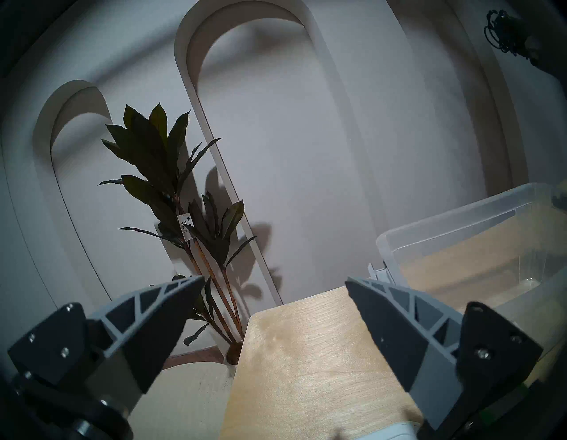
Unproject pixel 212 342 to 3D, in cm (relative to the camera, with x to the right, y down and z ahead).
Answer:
(-51.8, 94.0, 155.6)

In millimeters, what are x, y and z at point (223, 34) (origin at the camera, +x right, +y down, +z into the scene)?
(-358, -1168, 1193)

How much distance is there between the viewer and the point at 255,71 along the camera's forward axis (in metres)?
1.243

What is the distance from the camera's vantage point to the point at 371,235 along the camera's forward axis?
143.9 centimetres

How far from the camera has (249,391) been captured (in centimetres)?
31.3

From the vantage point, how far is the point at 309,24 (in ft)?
3.604

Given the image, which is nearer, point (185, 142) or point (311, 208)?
point (185, 142)

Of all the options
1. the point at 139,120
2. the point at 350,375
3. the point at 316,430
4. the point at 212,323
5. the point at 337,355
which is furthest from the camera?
the point at 212,323

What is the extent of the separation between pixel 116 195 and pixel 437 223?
172.8 cm

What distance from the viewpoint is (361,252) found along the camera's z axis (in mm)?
1464

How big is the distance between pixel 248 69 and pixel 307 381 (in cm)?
151.7

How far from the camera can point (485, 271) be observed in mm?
338

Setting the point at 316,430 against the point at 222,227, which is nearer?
the point at 316,430

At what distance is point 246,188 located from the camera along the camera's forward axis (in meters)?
1.382

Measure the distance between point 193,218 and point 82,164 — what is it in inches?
42.65

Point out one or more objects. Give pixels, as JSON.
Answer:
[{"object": "tub", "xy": [460, 246]}]

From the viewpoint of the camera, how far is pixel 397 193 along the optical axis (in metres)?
1.219

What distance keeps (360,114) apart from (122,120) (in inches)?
53.34
